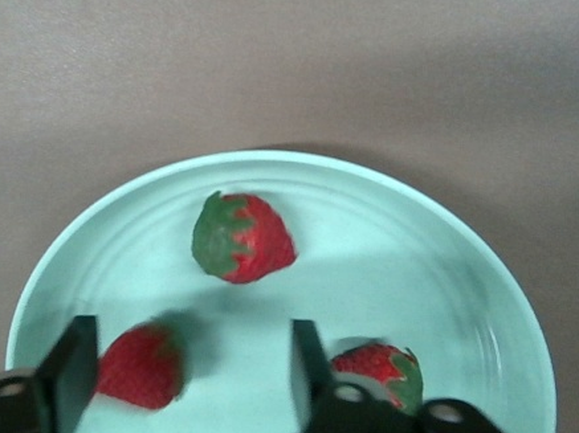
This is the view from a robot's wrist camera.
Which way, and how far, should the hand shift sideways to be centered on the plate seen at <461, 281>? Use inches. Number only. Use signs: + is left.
-3.7
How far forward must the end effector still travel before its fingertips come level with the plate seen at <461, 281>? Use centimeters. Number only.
1.7
